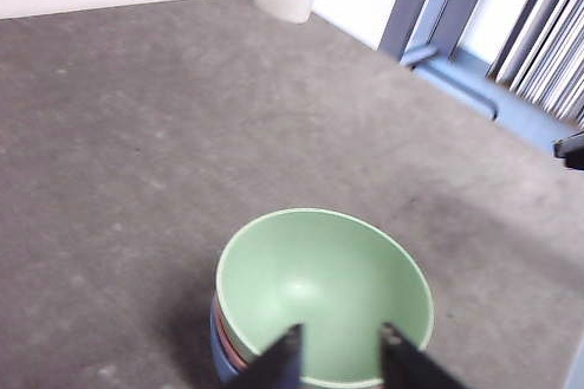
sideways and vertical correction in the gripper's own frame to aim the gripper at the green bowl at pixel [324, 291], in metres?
It's 0.015 metres left and 0.124 metres down.
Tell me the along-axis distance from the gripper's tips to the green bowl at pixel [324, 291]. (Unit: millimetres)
272 millimetres from the fingertips.
